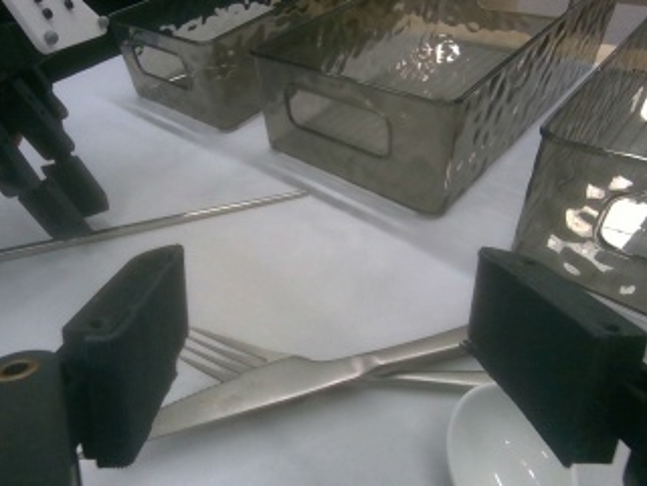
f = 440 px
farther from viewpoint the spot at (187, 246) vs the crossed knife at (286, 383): the spot at (187, 246)
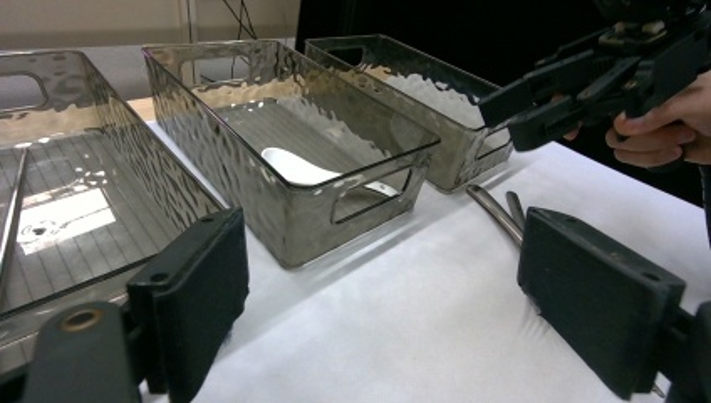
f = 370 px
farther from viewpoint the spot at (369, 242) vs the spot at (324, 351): the spot at (369, 242)
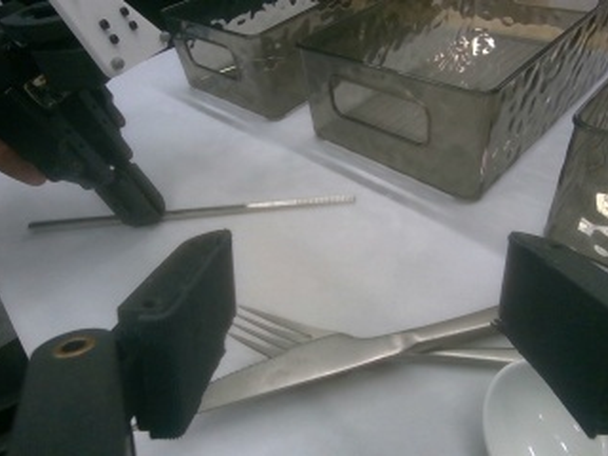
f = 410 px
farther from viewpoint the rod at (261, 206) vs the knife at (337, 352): the rod
